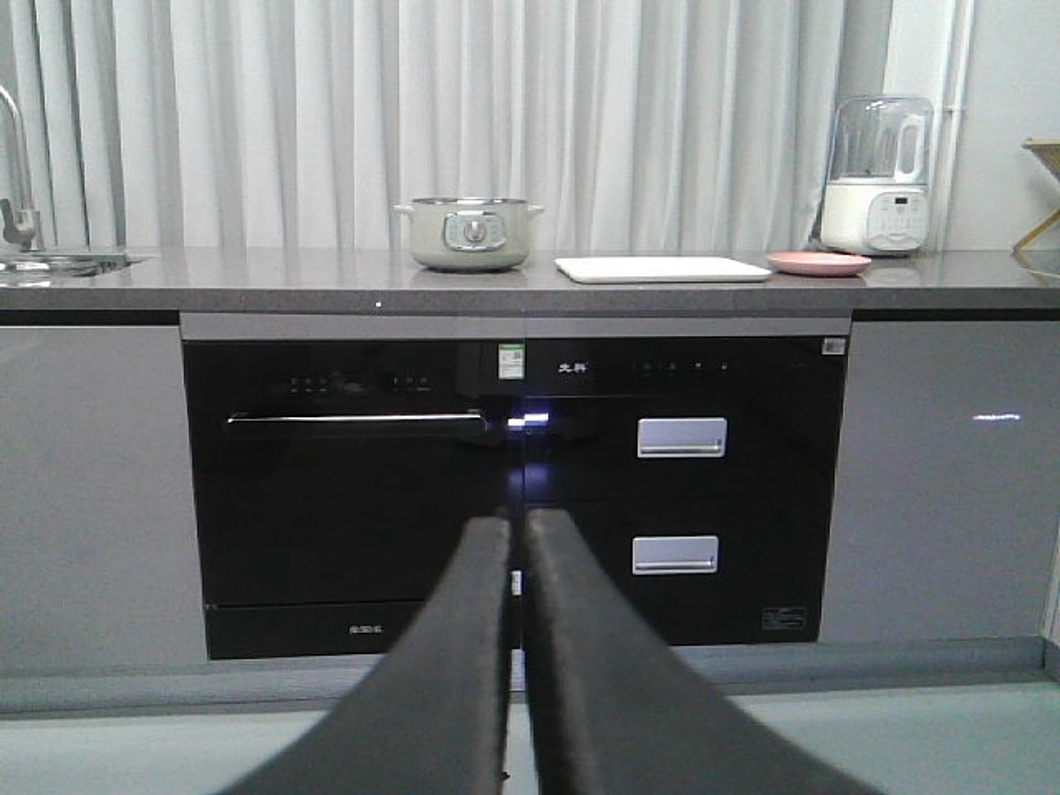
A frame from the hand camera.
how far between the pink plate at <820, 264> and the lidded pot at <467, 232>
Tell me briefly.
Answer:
Approximately 0.7 metres.
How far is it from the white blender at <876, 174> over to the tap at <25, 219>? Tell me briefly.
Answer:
Roughly 1.9 metres.
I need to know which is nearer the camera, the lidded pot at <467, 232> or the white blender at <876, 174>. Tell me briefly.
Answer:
Looks like the lidded pot.
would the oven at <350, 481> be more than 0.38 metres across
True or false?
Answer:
true
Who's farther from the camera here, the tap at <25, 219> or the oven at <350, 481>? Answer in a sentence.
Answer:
I think the tap.
